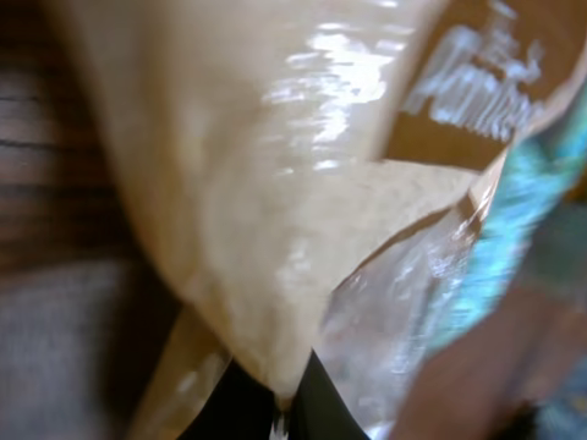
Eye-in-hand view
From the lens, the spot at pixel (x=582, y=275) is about 243 mm away.
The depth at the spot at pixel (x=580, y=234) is 251 mm.
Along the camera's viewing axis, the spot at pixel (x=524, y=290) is 385 mm out.
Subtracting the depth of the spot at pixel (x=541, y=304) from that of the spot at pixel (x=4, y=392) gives -360 mm.
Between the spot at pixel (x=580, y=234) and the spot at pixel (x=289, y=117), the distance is 234 mm.
